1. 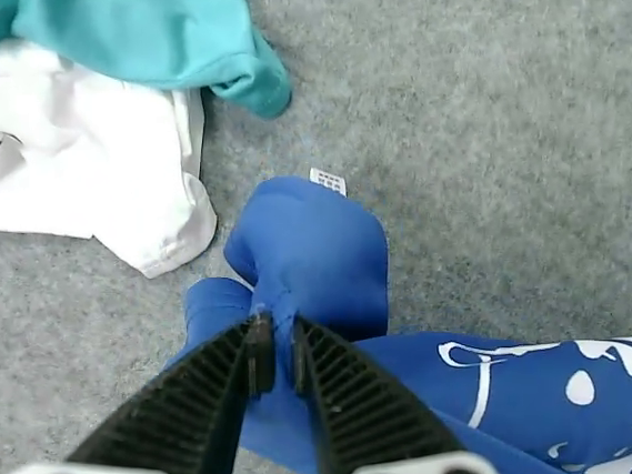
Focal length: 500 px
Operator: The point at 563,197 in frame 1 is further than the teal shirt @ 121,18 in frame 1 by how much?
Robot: The gap is 4.3 cm.
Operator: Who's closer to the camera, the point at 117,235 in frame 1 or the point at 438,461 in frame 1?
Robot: Going with the point at 438,461 in frame 1.
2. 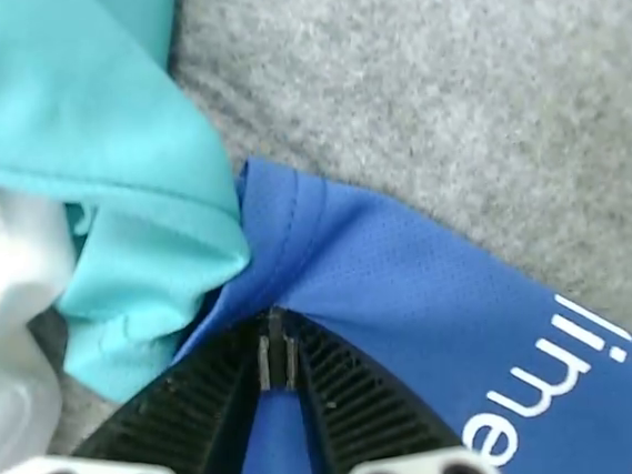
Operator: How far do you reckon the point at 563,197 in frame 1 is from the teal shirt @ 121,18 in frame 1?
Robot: They're about 22.6 cm apart.
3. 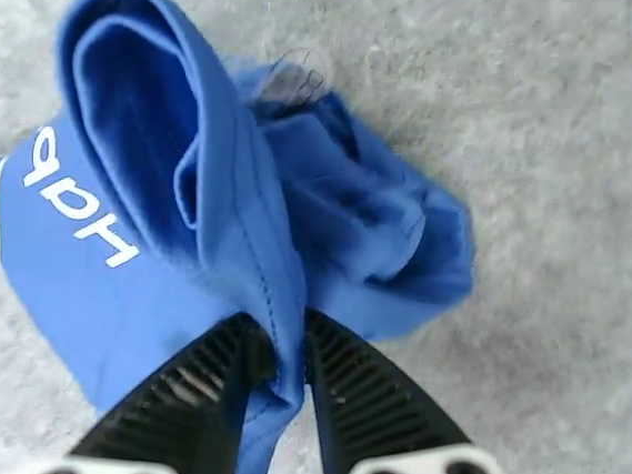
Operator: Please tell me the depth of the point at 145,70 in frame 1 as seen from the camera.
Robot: Roughly 22.1 cm.
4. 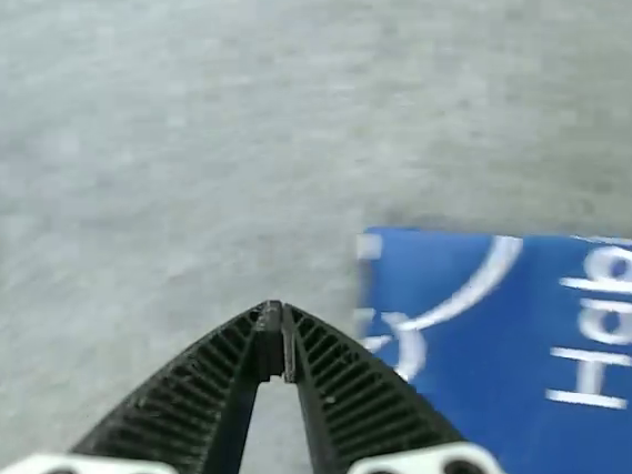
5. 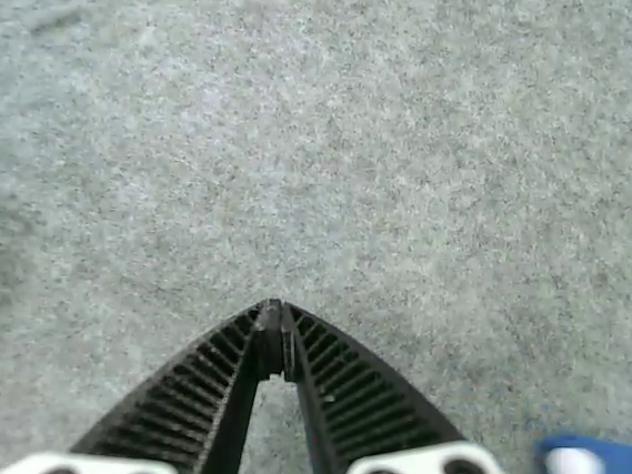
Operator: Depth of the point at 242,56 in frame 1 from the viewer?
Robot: Its depth is about 21.3 cm.
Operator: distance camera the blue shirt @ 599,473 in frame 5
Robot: It's roughly 15.2 cm from the lens.
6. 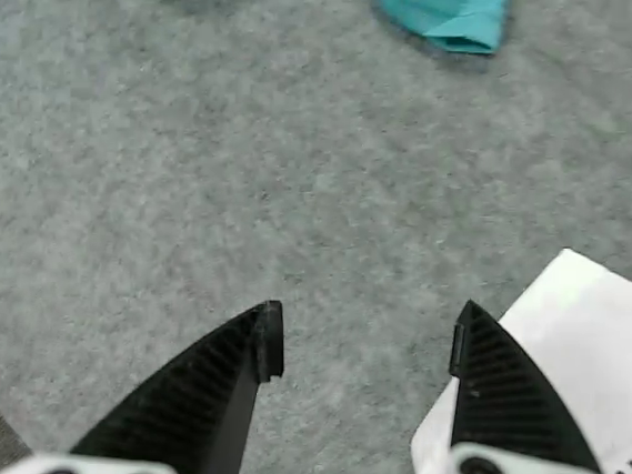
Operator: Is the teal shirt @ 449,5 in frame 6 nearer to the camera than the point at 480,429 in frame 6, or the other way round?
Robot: The point at 480,429 in frame 6 is nearer.
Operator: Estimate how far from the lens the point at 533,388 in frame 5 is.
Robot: It's 16.9 cm away.
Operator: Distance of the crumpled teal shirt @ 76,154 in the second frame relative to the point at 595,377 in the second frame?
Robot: Around 11.6 cm, point to point.
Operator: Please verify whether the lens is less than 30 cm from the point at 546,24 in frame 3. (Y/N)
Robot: Y.
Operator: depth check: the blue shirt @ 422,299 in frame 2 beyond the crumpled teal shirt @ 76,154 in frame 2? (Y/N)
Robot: Y.
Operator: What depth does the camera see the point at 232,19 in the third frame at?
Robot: Looks like 18.5 cm.
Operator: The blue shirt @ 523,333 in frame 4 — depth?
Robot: 17.2 cm from the camera.
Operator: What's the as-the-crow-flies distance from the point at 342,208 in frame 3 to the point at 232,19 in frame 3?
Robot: Close to 8.1 cm.
